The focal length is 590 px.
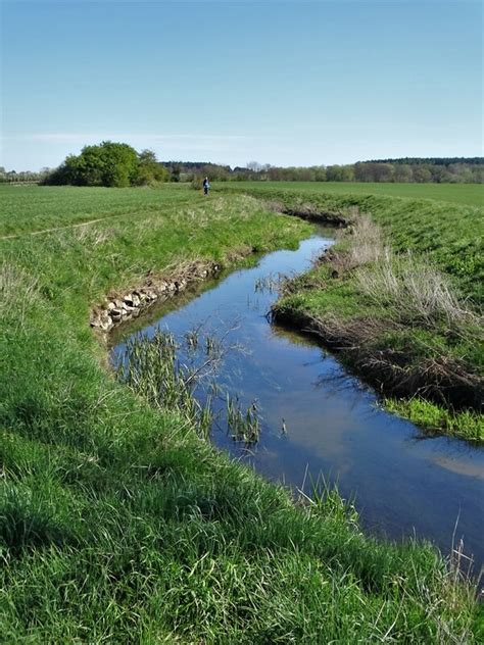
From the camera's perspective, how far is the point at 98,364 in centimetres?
909

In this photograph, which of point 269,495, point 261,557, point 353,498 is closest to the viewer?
point 261,557

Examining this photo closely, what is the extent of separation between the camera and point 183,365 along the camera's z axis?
32.8 ft

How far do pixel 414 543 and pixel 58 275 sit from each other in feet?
36.6

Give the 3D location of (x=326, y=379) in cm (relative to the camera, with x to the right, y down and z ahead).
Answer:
(157, 105, 1093)

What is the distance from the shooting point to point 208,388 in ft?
33.0

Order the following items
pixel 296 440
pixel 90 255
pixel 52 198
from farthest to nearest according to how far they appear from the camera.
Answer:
pixel 52 198
pixel 90 255
pixel 296 440

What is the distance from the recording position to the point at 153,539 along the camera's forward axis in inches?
159

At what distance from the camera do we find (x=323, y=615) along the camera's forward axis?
11.5ft

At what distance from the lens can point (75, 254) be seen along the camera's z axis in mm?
16047

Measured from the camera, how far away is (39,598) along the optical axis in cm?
356

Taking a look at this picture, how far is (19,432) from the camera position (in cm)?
591

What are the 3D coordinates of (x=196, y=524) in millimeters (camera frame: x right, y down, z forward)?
(-324, 1439, 4195)

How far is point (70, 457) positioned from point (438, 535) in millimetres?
3728

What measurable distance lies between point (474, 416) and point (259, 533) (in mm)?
5336

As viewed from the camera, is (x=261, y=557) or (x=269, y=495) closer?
(x=261, y=557)

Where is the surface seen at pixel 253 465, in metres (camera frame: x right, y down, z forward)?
(0.15, 1.78, 7.31)

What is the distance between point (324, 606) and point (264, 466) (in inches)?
152

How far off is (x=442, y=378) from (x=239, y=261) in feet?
53.4

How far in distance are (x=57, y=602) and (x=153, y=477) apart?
171cm

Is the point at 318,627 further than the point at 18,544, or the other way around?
the point at 18,544

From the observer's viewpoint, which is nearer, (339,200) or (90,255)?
(90,255)

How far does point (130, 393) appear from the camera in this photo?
7.86 metres
